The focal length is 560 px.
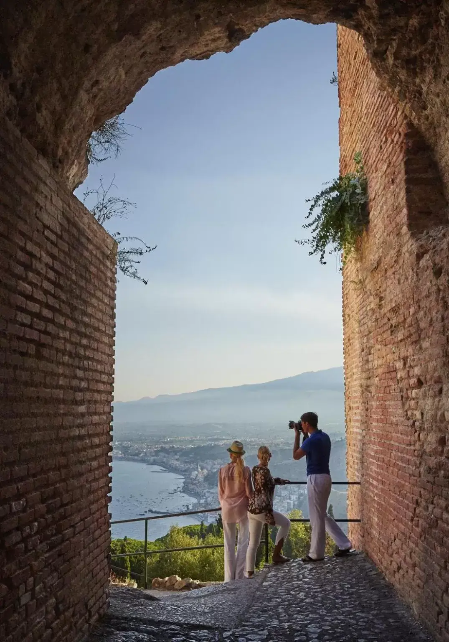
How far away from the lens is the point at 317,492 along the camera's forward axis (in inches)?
287

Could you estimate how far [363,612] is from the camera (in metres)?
5.28

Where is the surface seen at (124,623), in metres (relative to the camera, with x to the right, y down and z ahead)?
(-0.89, 2.67, 4.98)

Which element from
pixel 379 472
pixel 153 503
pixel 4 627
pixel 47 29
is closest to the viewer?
pixel 4 627

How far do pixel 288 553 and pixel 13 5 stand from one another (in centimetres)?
1642

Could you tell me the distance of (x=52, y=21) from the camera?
12.7ft

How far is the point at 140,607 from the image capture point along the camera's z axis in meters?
5.74

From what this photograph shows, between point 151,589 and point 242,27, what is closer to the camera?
point 242,27

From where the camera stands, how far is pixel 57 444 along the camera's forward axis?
163 inches

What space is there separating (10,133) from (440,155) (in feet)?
12.3

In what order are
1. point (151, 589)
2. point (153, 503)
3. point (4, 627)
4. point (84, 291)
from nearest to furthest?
point (4, 627) < point (84, 291) < point (151, 589) < point (153, 503)

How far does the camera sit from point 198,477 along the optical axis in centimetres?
2544

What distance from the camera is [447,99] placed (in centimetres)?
460

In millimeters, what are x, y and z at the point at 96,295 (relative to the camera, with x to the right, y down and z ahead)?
(-1211, -239, 5348)

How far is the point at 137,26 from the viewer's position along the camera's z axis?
4.57m

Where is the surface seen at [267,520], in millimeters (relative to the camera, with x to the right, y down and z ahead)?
(538, 2518, 7125)

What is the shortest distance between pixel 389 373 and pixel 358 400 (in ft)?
6.20

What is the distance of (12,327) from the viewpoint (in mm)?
3426

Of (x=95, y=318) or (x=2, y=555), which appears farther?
(x=95, y=318)

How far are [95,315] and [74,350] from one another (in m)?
0.73

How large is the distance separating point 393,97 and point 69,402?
4.24m

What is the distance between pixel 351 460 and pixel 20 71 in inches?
277

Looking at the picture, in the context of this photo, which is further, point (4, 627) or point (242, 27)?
point (242, 27)
